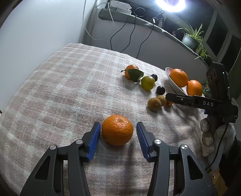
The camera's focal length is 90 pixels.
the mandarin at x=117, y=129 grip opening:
39mm
